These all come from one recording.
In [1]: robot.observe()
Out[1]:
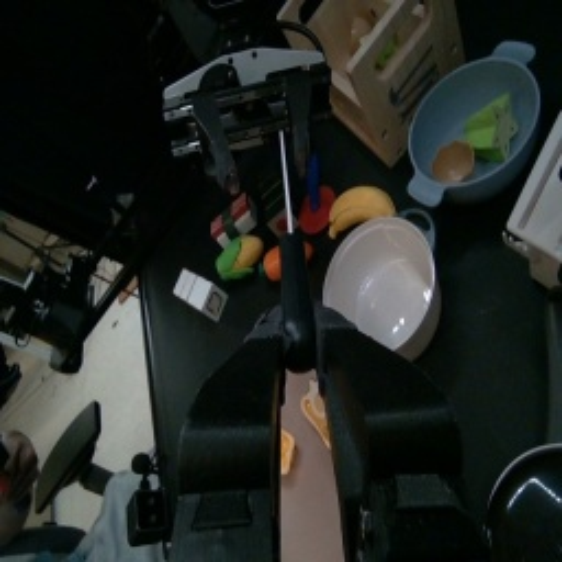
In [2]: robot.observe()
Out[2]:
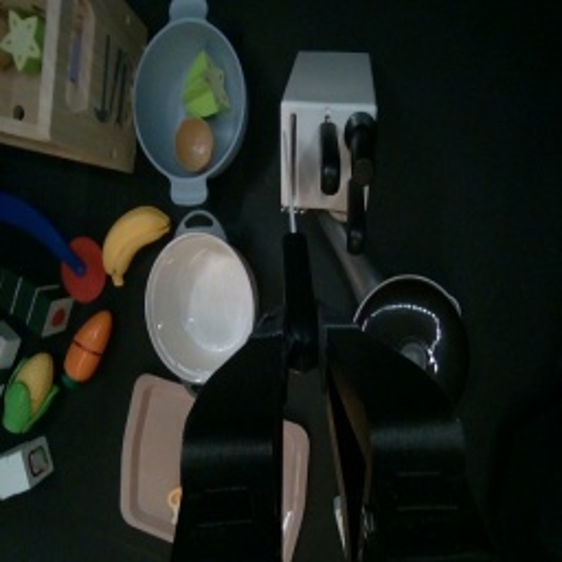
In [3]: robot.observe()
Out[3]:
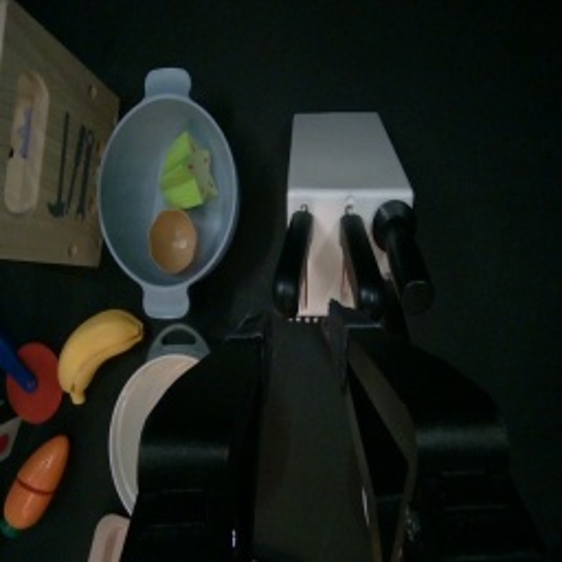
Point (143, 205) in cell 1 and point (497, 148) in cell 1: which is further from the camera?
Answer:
point (143, 205) in cell 1
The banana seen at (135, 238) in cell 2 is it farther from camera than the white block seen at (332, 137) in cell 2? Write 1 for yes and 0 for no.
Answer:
1
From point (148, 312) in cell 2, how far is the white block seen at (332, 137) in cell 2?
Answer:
24.6 cm
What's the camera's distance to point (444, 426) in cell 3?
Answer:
7.2 cm
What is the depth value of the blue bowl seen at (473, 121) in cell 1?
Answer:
37.4 cm
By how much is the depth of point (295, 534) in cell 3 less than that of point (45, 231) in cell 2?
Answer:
9.5 cm
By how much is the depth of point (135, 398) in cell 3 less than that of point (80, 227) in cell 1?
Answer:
49.0 cm
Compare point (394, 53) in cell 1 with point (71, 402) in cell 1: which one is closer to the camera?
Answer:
point (394, 53) in cell 1
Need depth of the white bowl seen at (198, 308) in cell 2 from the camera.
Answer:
42.0 cm
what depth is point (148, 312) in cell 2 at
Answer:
37.4 cm
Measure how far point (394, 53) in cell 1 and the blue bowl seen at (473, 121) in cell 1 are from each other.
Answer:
10.6 cm
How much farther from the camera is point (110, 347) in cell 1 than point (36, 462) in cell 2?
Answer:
153.1 cm
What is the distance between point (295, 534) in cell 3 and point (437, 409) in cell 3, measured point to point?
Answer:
31.2 cm
